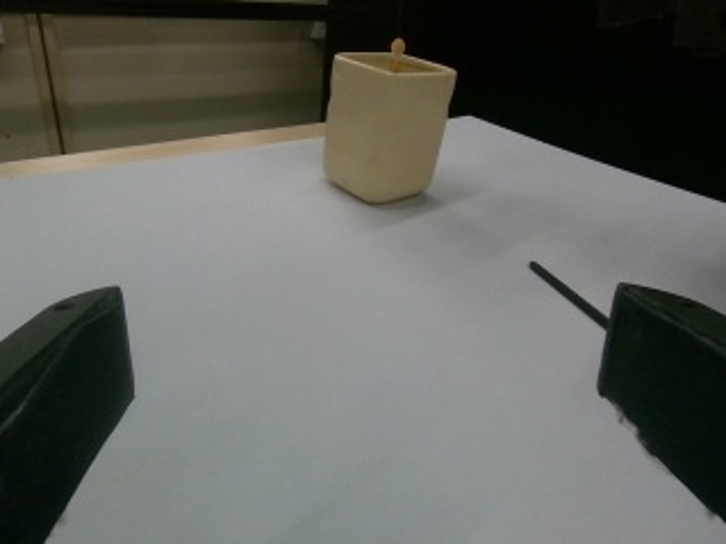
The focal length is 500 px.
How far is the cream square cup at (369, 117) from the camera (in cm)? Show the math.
Actual size ≈ 10.2 cm
Endpoints: (327, 109), (445, 134)
Apparent size = √((445 − 327)² + (134 − 109)²) = 121 px
Depth = focal length × actual size ÷ apparent size = 500 × 10.2 ÷ 121 = 42.1 cm
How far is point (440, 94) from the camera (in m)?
0.395
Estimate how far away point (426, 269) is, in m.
0.344
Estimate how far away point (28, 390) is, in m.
0.061
